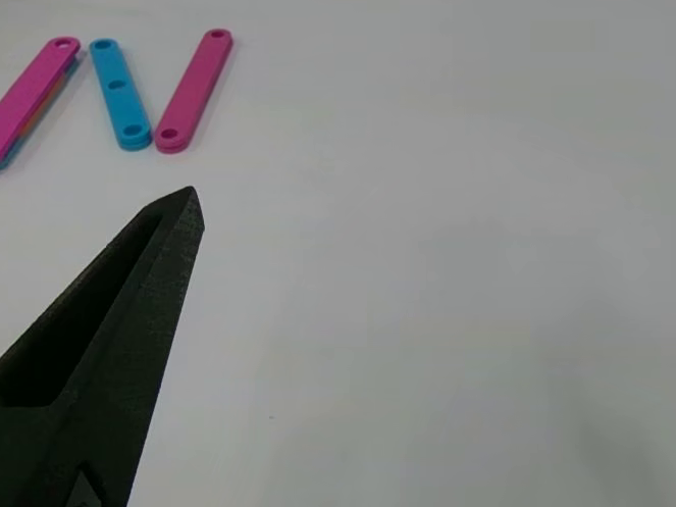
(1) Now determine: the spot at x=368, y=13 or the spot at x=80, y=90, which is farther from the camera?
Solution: The spot at x=368, y=13.
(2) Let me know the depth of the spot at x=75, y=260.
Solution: 30.8cm.
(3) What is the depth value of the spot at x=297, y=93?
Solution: 40.3cm.
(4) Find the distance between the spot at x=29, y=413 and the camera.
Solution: 8.1cm.
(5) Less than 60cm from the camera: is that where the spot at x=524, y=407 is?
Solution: Yep.
